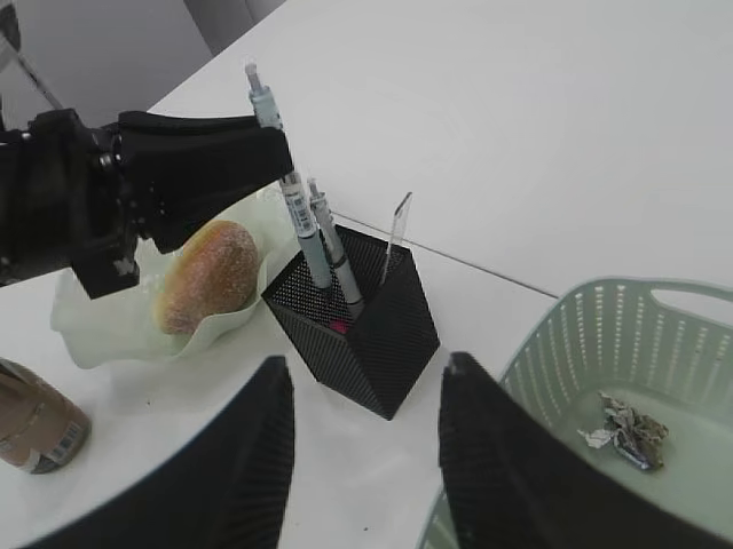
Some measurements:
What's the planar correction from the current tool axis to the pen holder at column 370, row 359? right 0.7 cm and down 13.0 cm
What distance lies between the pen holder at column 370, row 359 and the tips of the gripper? about 22.8 cm
